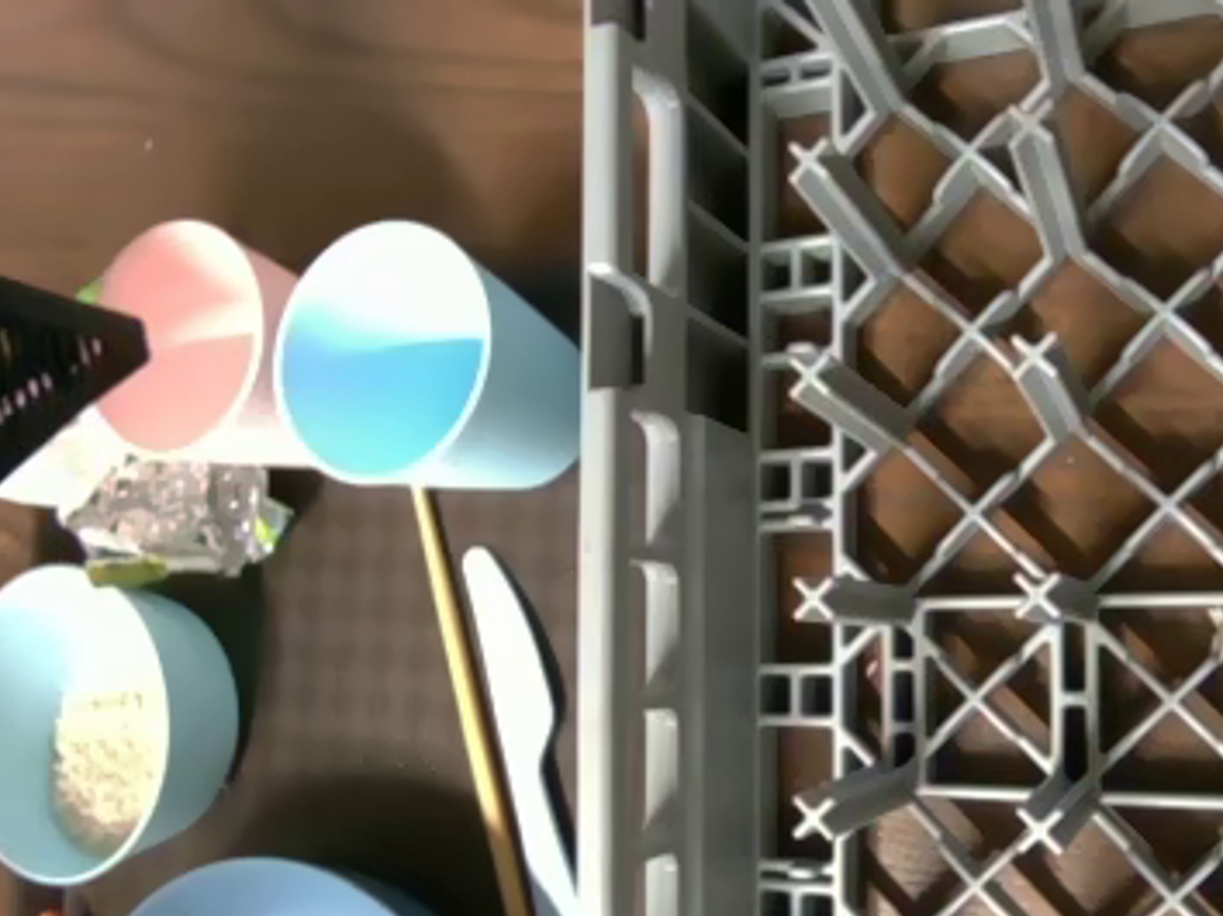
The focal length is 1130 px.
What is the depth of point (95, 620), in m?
0.443
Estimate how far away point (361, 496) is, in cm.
42.7
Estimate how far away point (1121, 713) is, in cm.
31.9
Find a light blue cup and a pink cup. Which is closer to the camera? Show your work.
Light blue cup: at (63, 627), depth ~ 44.5 cm
Pink cup: at (195, 281), depth ~ 35.8 cm
Depths: 35.8 < 44.5
Closer: pink cup
